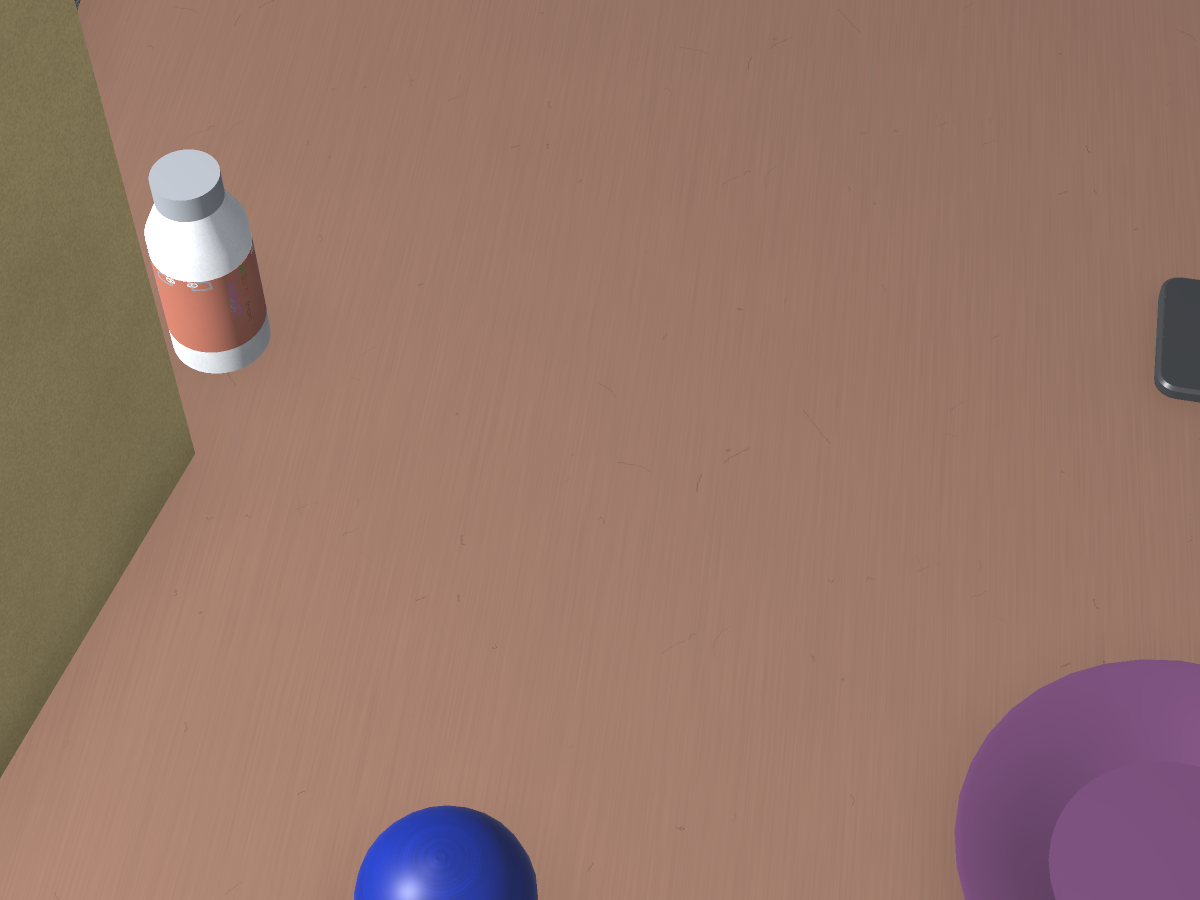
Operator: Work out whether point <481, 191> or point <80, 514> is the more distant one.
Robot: point <481, 191>
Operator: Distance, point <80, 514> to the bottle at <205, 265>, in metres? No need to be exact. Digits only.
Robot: 0.13
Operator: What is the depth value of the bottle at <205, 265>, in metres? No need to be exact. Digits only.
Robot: 0.91
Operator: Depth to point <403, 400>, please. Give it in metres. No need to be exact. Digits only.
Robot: 0.95
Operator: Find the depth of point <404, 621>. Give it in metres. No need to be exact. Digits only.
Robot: 0.88
